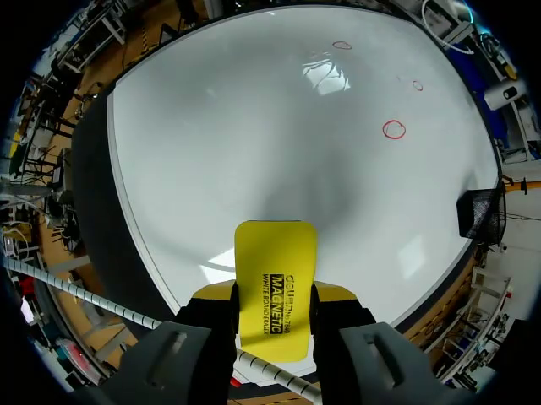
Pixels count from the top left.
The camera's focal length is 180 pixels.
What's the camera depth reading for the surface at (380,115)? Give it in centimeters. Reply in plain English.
Around 18.0 cm.
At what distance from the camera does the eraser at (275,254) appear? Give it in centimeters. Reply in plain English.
9.4 cm or so.
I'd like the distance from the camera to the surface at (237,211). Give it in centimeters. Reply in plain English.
17.6 cm or so.
